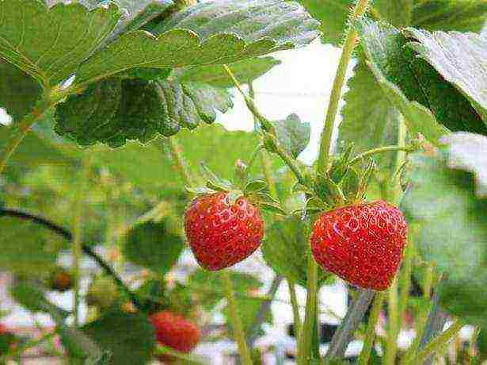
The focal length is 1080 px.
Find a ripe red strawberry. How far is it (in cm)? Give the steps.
Position in the image: (361, 243)
Edge pixels: (310, 240), (404, 245)
Span in the image = √((404 - 310)² + (245 - 240)²) = 94 px
Real span ≈ 3.1 cm
Depth = focal length · real span / span in the image = 1080 · 3.1 / 94 = 35.6 cm
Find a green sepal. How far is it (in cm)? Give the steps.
Position in the image: (365, 179)
Edge pixels: (358, 198), (372, 159)
Span in the image = √((372 - 358)² + (198 - 159)²) = 41 px
Real span ≈ 1.4 cm
Depth = focal length · real span / span in the image = 1080 · 1.4 / 41 = 36.9 cm
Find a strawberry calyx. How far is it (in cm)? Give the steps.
Position in the image: (239, 188)
Edge pixels: (186, 186), (287, 213)
Span in the image = √((287 - 186)² + (213 - 186)²) = 105 px
Real span ≈ 3.9 cm
Depth = focal length · real span / span in the image = 1080 · 3.9 / 105 = 40.1 cm
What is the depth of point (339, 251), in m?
0.356
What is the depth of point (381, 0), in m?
0.481
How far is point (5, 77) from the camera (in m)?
0.522
